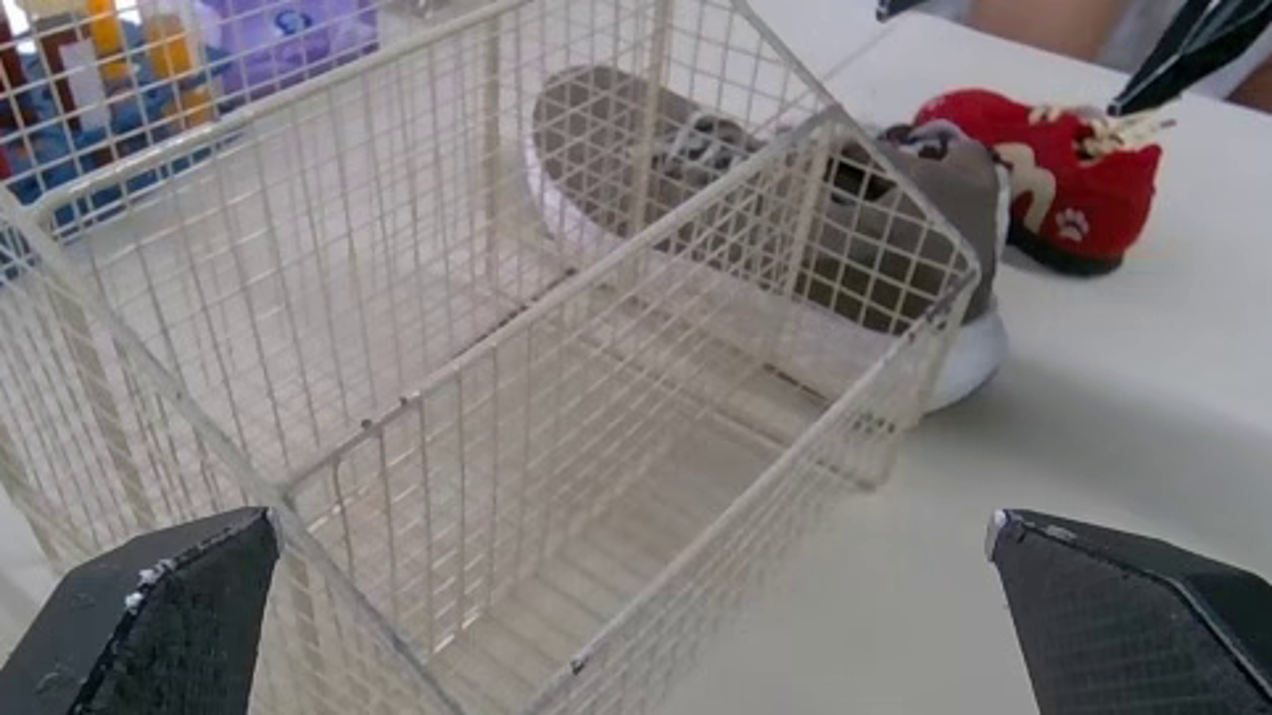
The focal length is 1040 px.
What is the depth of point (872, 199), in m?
0.385
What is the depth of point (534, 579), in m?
0.382
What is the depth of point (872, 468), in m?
0.418
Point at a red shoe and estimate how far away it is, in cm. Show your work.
Pixel: (1085, 167)
Edge pixels: (1017, 247), (1043, 110)
Size in the image = sqrt((1043 - 1017)^2 + (247 - 110)^2) = 139 px
Real size ≈ 7.3 cm
Distance from the camera = focal length * real size / size in the image = 1040 * 7.3 / 139 = 54.6 cm
